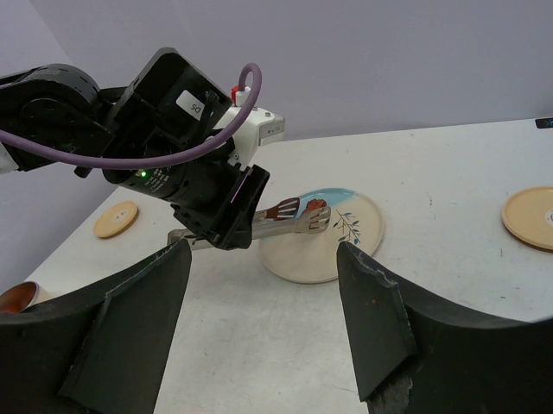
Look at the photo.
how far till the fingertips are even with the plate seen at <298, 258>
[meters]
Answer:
Approx. 0.197 meters.
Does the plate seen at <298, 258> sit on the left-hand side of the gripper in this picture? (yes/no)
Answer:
no
